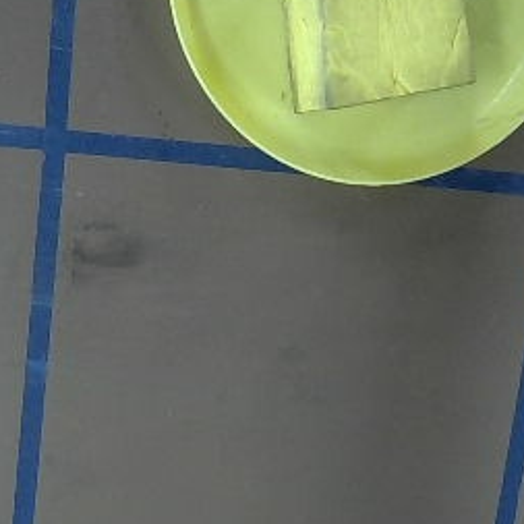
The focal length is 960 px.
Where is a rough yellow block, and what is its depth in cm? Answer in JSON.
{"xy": [373, 3], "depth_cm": 36.5}
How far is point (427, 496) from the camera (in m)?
0.47
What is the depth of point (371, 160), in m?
0.42
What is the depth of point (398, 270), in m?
0.45
